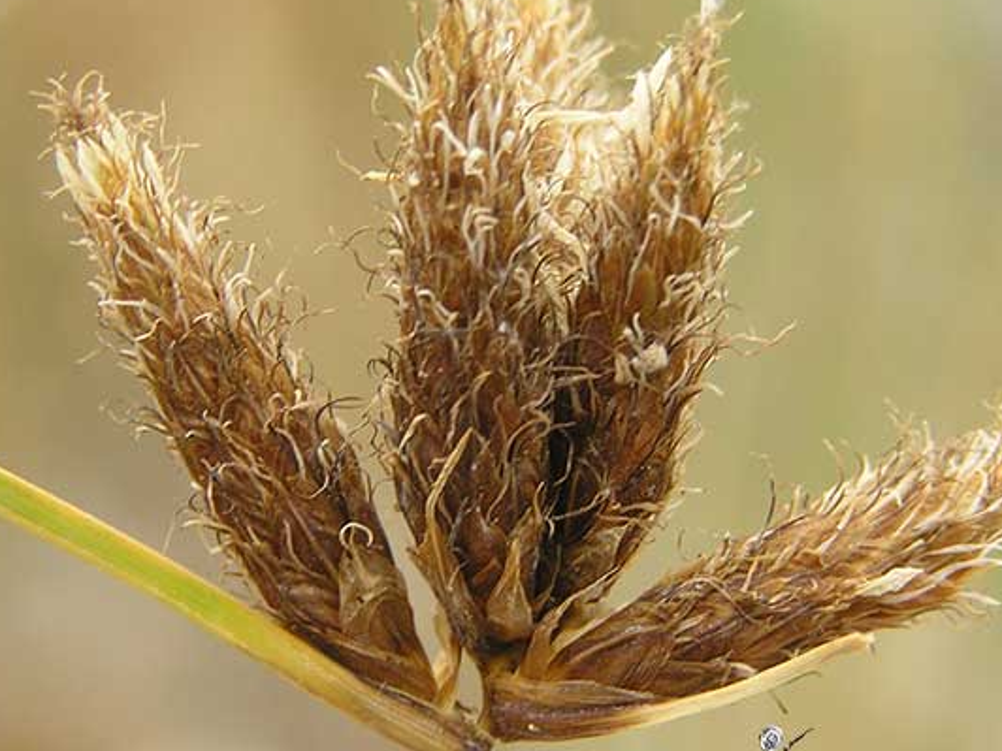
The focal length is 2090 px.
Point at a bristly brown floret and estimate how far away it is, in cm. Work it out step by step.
Position in the image: (232, 396)
Edges: (63, 85), (419, 695)
Size in pixels = √((419 - 63)² + (695 - 85)²) = 706 px
Physical size ≈ 1.9 cm
Distance from the camera = focal length × physical size / size in pixels = 2090 × 1.9 / 706 = 5.6 cm
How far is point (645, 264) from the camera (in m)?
0.054
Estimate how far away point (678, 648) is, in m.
0.057
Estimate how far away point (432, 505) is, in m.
0.055
